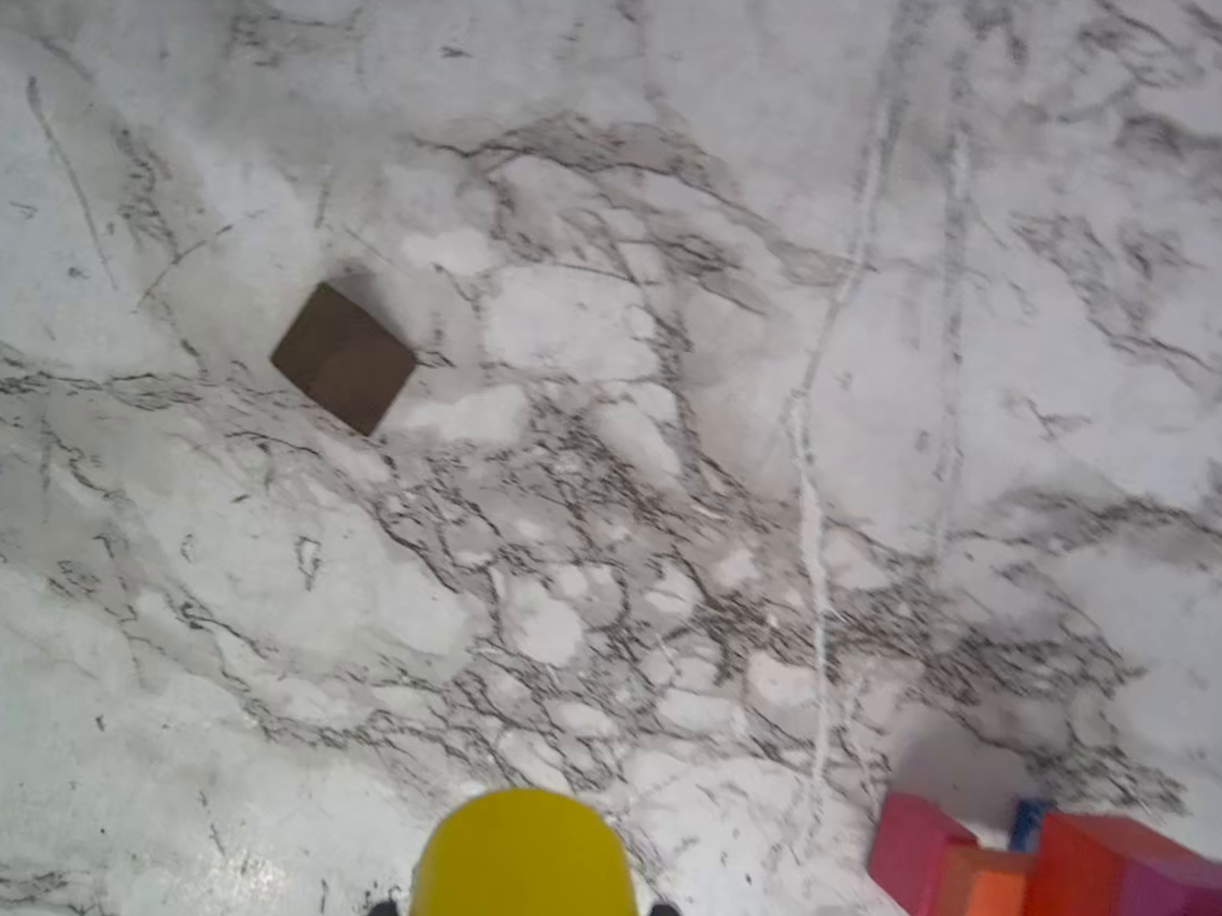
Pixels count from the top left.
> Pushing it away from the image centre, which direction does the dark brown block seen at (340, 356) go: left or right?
Left
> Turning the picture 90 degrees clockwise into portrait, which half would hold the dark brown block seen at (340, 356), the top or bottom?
Top
